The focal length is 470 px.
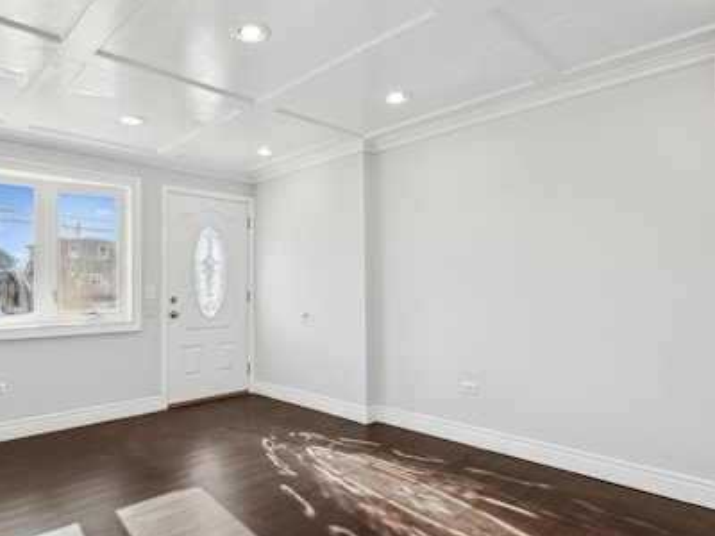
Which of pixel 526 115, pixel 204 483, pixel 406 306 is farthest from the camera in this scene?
pixel 406 306

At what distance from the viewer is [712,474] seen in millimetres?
2880

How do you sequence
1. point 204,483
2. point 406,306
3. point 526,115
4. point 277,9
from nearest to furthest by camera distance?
point 277,9 < point 204,483 < point 526,115 < point 406,306

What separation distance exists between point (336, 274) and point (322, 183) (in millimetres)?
980

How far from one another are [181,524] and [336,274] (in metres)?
2.74

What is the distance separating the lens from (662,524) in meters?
2.68

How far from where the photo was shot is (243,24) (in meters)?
2.43

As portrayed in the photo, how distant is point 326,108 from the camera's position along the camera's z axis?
12.1 ft

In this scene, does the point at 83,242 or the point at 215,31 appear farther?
the point at 83,242

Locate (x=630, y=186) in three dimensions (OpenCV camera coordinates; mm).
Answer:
(1750, -522, 3205)

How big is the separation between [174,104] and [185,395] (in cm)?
316

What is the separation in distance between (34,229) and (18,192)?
36 cm

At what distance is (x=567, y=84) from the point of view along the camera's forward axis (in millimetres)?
3377

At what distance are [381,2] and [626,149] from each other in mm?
1926

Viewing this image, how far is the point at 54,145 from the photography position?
13.9 ft

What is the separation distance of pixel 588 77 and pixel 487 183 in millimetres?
976

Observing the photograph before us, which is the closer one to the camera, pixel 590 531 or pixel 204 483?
pixel 590 531

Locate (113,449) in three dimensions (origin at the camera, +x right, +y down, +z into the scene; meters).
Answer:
(-1.99, 1.48, 3.70)

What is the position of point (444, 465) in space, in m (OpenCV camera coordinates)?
(0.62, 1.45, 3.48)

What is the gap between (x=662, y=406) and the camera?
10.0ft

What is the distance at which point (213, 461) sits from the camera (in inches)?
137

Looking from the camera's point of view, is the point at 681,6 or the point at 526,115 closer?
the point at 681,6

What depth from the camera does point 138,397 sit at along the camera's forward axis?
15.5ft
